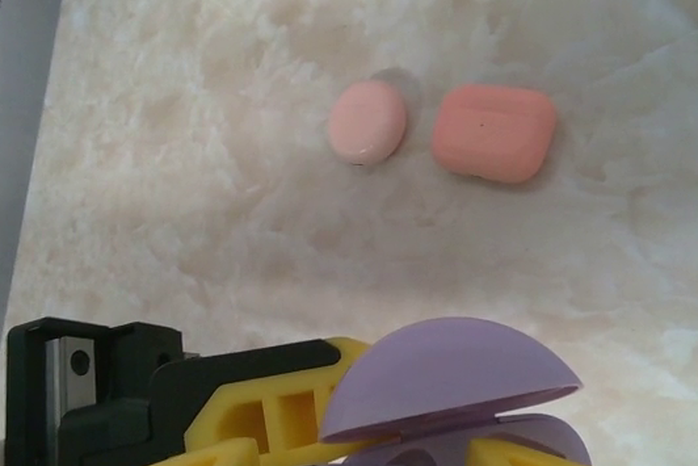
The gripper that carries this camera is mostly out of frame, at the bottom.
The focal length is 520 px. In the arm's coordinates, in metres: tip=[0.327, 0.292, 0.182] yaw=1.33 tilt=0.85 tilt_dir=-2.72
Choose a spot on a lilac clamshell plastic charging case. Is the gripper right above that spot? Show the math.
Lilac clamshell plastic charging case: at (458, 374)
Going straight down, the gripper lands at: (367, 461)
Offset right in the picture: about 0.020 m
Offset up in the picture: about 0.016 m
Picture right, in the arm's axes = (cos(yaw), sin(yaw)) = (cos(1.33), sin(1.33)) = (0.238, 0.971)
Picture up, in the arm's axes = (-sin(yaw), cos(yaw)) = (-0.971, 0.238)
Move = offset right * picture right + offset up * picture up = 0.020 * (0.238, 0.971) + 0.016 * (-0.971, 0.238) = (-0.011, 0.023) m
Goal = tip + move = (0.327, 0.292) + (-0.011, 0.023) = (0.316, 0.315) m
Distance to move = sqrt((-0.011)^2 + 0.023^2) = 0.025 m
Lined up (within 0.02 m)? 0.025 >= 0.02, so no
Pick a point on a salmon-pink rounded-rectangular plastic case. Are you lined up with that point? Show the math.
Salmon-pink rounded-rectangular plastic case: at (495, 133)
Going straight down, the gripper lands at: (367, 461)
Offset right in the picture: about -0.023 m (measured in the arm's xy plane; from this camera angle, the point appears right of the landing spot)
Offset up in the picture: about 0.126 m
Picture right, in the arm's axes = (cos(yaw), sin(yaw)) = (cos(1.33), sin(1.33)) = (0.238, 0.971)
Picture up, in the arm's axes = (-sin(yaw), cos(yaw)) = (-0.971, 0.238)
Move = offset right * picture right + offset up * picture up = -0.023 * (0.238, 0.971) + 0.126 * (-0.971, 0.238) = (-0.128, 0.008) m
Goal = tip + move = (0.327, 0.292) + (-0.128, 0.008) = (0.199, 0.300) m
Distance to move = sqrt((-0.128)^2 + 0.008^2) = 0.128 m
Lined up (within 0.02 m)? 0.128 >= 0.02, so no
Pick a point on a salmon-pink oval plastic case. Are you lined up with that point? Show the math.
Salmon-pink oval plastic case: at (368, 121)
Going straight down, the gripper lands at: (367, 461)
Offset right in the picture: about -0.095 m
Offset up in the picture: about 0.153 m
Picture right, in the arm's axes = (cos(yaw), sin(yaw)) = (cos(1.33), sin(1.33)) = (0.238, 0.971)
Picture up, in the arm's axes = (-sin(yaw), cos(yaw)) = (-0.971, 0.238)
Move = offset right * picture right + offset up * picture up = -0.095 * (0.238, 0.971) + 0.153 * (-0.971, 0.238) = (-0.171, -0.056) m
Goal = tip + move = (0.327, 0.292) + (-0.171, -0.056) = (0.156, 0.236) m
Distance to move = sqrt((-0.171)^2 + (-0.056)^2) = 0.180 m
Lined up (within 0.02 m)? 0.180 >= 0.02, so no
